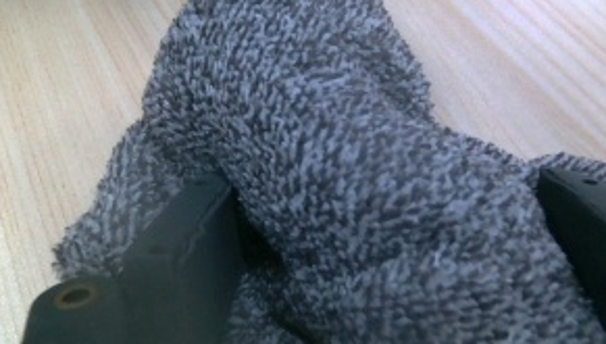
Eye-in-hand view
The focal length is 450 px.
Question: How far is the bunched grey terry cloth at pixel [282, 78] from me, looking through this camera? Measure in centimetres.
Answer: 8.9cm

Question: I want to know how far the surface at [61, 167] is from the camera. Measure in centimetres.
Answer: 12.8cm

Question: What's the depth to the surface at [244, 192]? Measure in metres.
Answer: 0.088m

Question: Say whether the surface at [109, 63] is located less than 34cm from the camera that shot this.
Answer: yep

